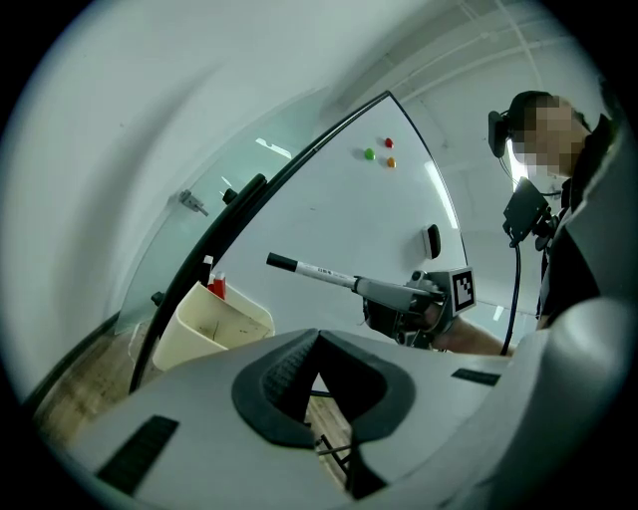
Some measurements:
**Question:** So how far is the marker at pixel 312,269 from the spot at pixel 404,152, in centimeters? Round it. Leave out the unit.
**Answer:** 45

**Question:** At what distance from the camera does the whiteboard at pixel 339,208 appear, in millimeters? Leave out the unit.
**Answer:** 283

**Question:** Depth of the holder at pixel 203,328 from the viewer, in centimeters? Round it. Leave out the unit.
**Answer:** 15

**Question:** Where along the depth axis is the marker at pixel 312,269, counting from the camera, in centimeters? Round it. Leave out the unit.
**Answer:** 18

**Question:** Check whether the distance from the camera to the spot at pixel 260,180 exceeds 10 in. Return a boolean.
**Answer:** false

